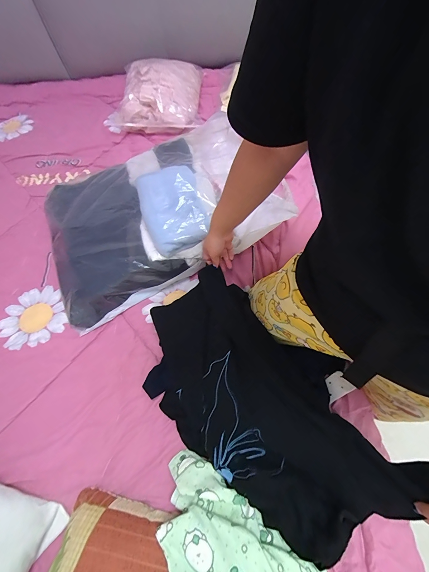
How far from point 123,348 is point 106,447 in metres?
0.21

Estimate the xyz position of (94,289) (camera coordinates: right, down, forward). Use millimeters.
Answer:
(-293, 9, 642)

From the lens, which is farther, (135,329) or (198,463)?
(135,329)

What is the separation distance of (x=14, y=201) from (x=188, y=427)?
0.87m

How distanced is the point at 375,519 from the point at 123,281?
2.312 ft

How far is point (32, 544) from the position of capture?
481mm

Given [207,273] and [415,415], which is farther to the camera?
[207,273]

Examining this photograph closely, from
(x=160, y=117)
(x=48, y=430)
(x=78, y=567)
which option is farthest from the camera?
(x=160, y=117)

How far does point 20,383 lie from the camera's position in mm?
632

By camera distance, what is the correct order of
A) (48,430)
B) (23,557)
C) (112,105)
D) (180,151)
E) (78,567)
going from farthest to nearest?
1. (112,105)
2. (180,151)
3. (48,430)
4. (23,557)
5. (78,567)

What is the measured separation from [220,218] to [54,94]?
1042 mm

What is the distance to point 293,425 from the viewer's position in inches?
20.89

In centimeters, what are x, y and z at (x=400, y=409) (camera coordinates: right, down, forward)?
(36.1, 24.0, 51.3)

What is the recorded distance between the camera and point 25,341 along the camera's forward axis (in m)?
0.67

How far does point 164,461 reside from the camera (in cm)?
54.7

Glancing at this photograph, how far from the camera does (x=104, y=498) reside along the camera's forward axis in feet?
1.66

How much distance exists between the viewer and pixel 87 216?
68.8cm

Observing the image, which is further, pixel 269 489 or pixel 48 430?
pixel 48 430

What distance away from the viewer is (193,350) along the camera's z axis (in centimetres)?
61.2

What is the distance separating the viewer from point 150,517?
489mm

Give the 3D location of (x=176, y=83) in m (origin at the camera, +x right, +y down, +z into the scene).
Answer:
(-0.128, -0.682, 0.888)

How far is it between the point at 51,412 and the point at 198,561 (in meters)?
0.42

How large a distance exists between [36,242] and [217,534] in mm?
835
